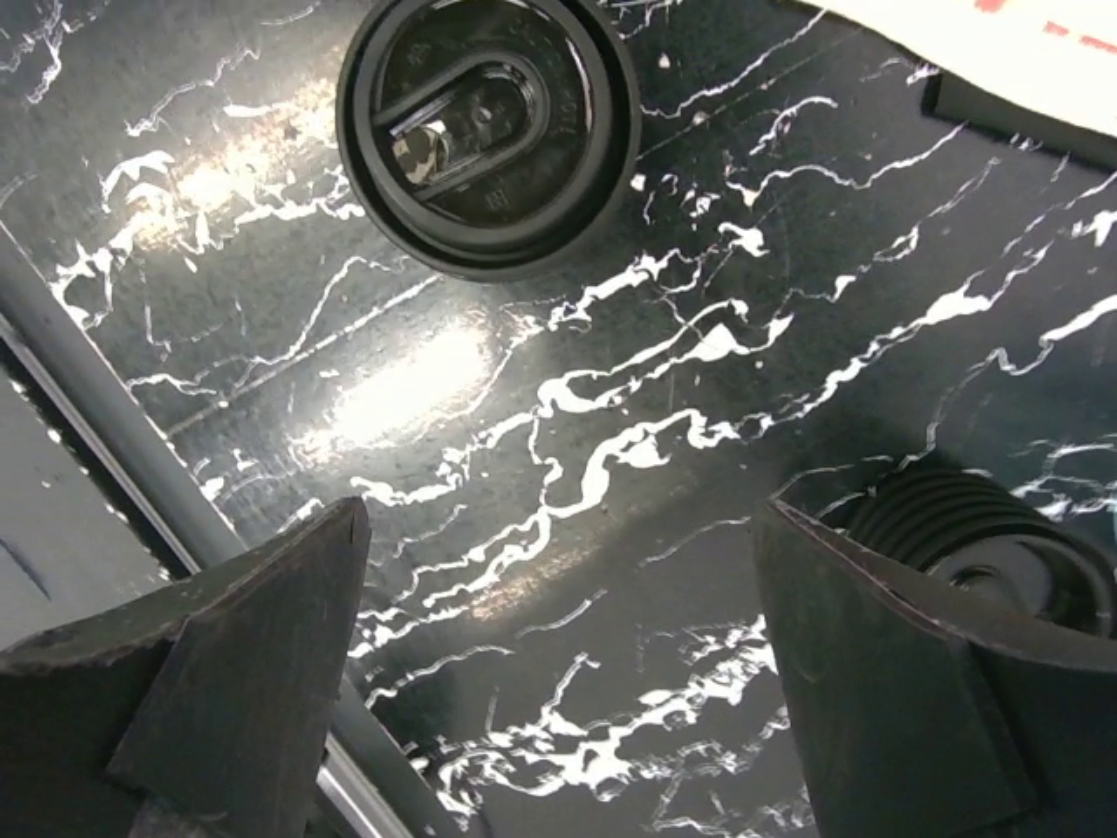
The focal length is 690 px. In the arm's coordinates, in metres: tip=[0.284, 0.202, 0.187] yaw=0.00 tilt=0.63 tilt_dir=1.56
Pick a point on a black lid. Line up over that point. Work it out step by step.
Black lid: at (491, 112)
Going straight down, the gripper lands at: (559, 378)
Gap right in the picture: about -0.018 m
Gap up in the picture: about 0.095 m
Picture right, in the arm's axes = (cos(yaw), sin(yaw)) = (cos(0.00), sin(0.00)) = (1.000, 0.000)
Picture up, in the arm's axes = (-sin(yaw), cos(yaw)) = (0.000, 1.000)
Move = gap right * picture right + gap up * picture up = -0.018 * (1.000, 0.000) + 0.095 * (0.000, 1.000) = (-0.018, 0.095) m
New position = tip + move = (0.284, 0.202) + (-0.018, 0.095) = (0.266, 0.297) m
Distance to move = sqrt((-0.018)^2 + 0.095^2) = 0.097 m
Lined up to begin with (within 0.02 m)? 0.097 >= 0.02, so no
